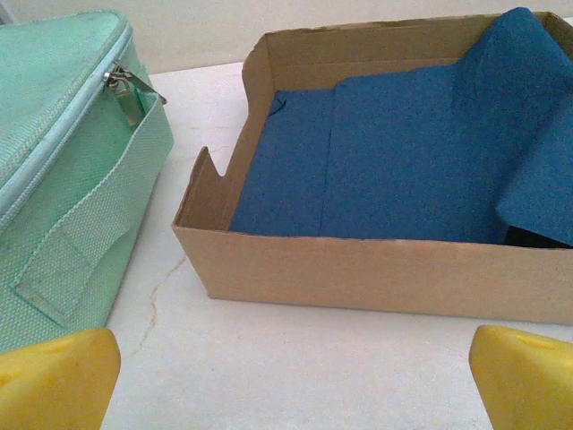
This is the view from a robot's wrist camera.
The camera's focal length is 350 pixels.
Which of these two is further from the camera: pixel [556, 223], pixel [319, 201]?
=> Pixel [319, 201]
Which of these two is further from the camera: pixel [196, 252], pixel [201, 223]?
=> Pixel [201, 223]
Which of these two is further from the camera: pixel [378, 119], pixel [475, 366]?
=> Pixel [378, 119]
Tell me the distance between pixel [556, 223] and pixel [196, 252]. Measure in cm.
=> 14.7cm
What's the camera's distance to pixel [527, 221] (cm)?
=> 13.8cm
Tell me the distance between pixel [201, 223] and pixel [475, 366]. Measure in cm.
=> 13.0cm
